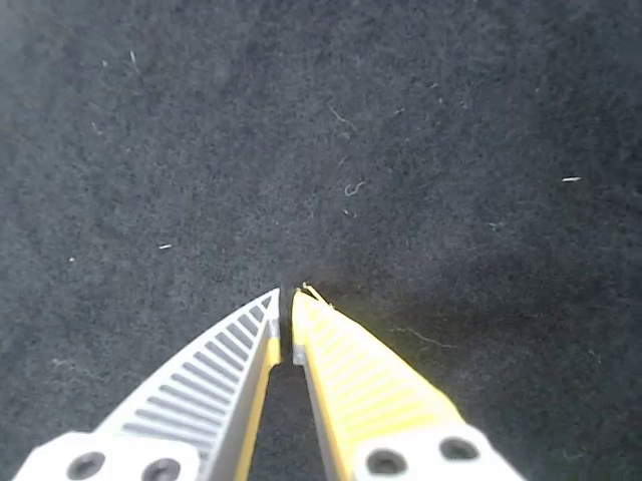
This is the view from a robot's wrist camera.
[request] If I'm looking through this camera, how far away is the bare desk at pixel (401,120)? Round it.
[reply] Approximately 5 in.
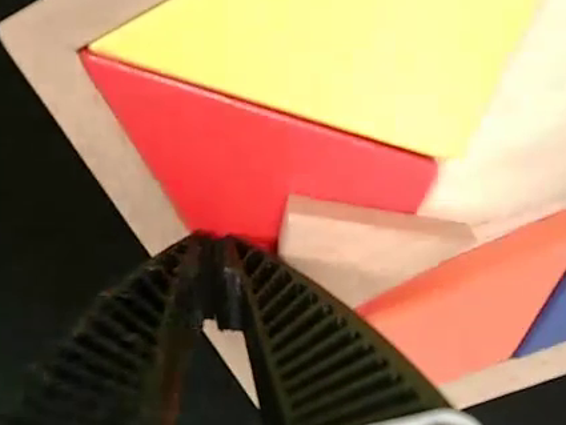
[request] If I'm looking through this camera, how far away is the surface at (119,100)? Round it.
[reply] Approximately 5 in.
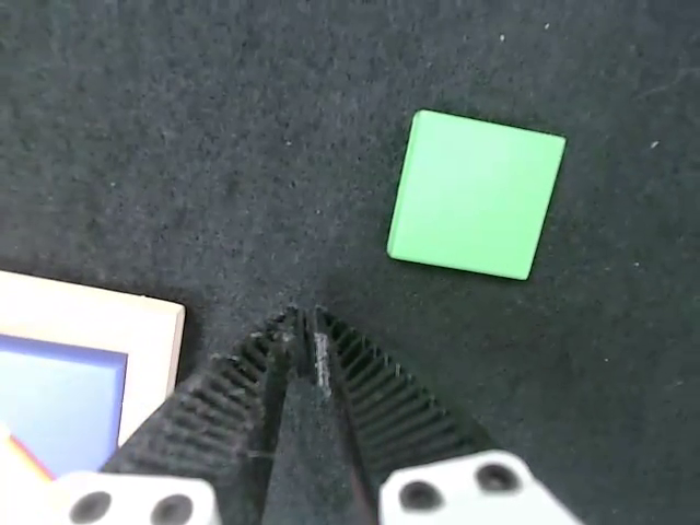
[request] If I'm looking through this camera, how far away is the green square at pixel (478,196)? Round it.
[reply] Approximately 5 in.
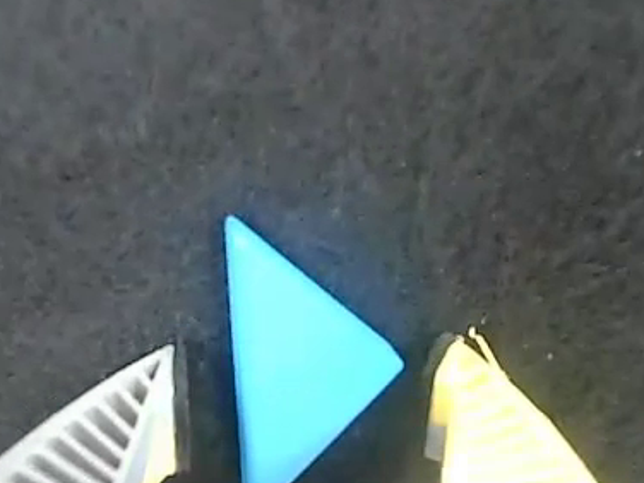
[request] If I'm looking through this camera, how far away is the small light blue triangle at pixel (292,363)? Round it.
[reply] Approximately 4 in.
